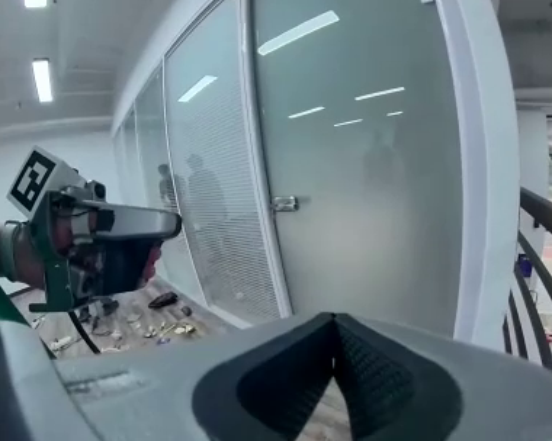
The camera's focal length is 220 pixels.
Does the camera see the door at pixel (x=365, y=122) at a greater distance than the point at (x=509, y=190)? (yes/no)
Yes.

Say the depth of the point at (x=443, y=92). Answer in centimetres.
47.7 centimetres.

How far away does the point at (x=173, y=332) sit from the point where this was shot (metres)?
1.837 metres.

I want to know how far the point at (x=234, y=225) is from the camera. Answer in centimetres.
139.0 centimetres.

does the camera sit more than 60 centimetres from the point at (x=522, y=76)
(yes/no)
Yes.

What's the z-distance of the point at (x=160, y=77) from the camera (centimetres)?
176.0 centimetres.

